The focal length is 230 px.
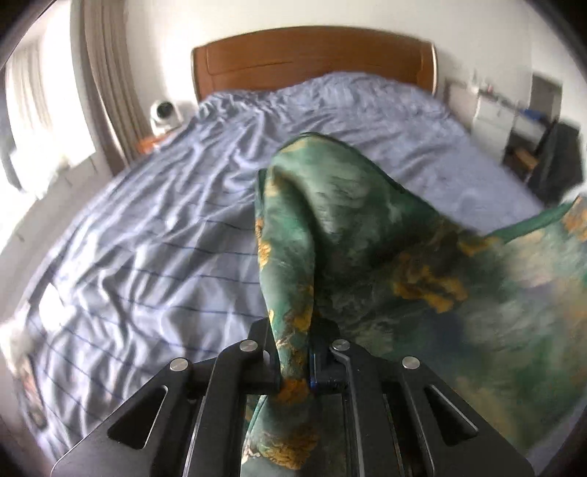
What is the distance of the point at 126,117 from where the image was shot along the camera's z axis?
1386 millimetres

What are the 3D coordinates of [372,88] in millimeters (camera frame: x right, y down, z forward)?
(475, -910, 1035)

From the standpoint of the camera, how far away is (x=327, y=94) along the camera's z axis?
107.0cm

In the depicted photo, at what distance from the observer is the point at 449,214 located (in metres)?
0.379

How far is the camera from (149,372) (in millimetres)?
203

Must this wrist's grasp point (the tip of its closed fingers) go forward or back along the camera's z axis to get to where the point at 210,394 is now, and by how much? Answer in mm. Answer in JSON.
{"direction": "back", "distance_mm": 82}

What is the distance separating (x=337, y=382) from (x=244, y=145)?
74.4cm

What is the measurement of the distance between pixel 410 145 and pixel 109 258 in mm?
886

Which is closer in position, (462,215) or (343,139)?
(462,215)

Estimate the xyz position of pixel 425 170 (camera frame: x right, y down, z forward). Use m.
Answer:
(0.354, -0.194, 0.503)

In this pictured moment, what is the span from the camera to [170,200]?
18.51 inches

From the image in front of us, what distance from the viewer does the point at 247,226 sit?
0.369m

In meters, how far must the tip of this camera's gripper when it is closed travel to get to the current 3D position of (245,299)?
0.169

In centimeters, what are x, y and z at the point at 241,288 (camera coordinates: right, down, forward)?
(-6.7, 5.9, 29.7)

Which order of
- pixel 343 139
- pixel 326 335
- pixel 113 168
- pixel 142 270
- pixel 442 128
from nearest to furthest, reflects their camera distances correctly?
pixel 326 335 → pixel 142 270 → pixel 343 139 → pixel 442 128 → pixel 113 168

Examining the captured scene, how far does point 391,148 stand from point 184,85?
179.5 centimetres

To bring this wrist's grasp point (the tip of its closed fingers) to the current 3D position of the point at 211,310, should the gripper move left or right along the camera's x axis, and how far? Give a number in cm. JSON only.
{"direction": "left", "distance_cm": 10.2}

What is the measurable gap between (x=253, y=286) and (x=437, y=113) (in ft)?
4.338

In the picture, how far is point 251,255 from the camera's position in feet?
1.109

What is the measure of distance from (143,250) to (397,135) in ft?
2.903

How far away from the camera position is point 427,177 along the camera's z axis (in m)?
0.477

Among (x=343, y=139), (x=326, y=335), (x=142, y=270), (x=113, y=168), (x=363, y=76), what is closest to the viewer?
(x=326, y=335)

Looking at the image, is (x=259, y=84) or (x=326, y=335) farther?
(x=259, y=84)

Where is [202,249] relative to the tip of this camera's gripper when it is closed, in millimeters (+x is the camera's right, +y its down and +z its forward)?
(-136, -27, 198)

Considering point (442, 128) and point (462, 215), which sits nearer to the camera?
point (462, 215)

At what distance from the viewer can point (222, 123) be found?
98.3cm

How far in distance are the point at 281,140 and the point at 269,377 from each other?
76.8 centimetres
